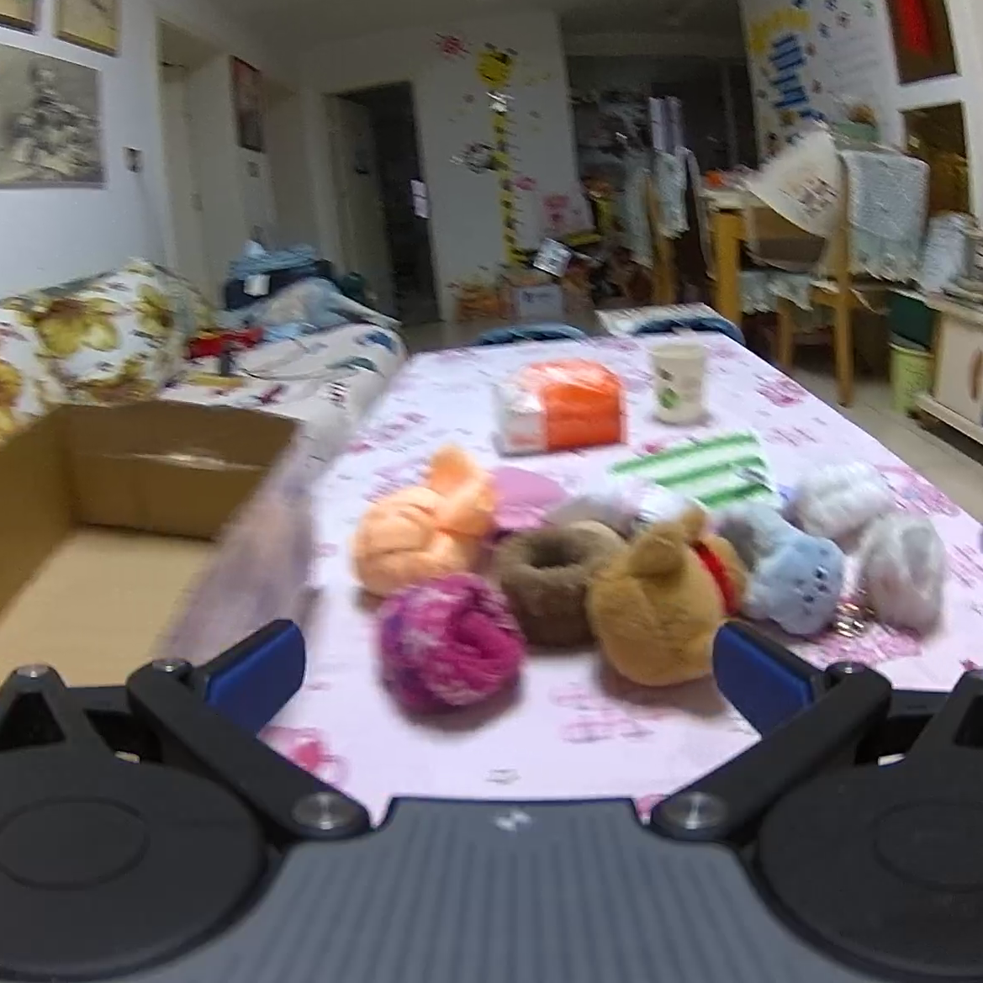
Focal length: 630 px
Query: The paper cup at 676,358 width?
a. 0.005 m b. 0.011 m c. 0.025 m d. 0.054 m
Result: d
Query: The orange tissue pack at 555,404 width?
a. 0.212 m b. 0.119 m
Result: b
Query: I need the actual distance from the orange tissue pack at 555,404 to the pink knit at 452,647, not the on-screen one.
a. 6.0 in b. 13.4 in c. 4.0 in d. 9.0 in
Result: b
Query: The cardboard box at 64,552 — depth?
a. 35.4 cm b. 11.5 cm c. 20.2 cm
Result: a
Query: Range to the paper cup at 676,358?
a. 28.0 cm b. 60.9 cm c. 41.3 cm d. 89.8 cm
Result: b
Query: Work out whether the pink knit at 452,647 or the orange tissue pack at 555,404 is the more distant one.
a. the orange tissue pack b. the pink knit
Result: a
